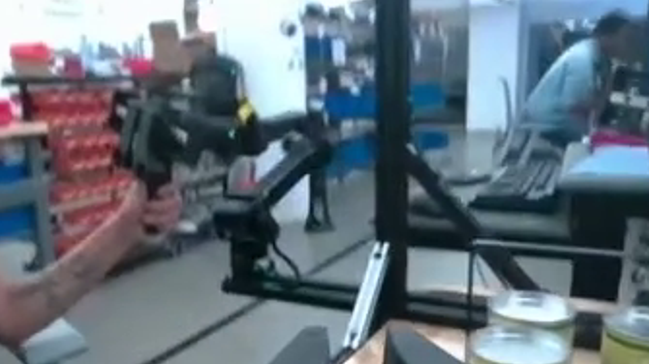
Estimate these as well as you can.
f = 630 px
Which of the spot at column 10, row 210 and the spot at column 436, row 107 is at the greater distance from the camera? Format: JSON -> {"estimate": "spot at column 436, row 107"}
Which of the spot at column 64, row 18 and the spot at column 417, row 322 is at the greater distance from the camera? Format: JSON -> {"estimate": "spot at column 64, row 18"}
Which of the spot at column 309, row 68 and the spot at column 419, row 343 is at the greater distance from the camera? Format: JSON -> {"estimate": "spot at column 309, row 68"}
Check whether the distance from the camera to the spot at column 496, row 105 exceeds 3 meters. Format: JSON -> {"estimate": true}
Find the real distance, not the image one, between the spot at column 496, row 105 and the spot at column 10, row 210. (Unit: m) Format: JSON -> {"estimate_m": 3.49}
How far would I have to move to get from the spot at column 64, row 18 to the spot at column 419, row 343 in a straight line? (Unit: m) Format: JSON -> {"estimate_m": 5.13}
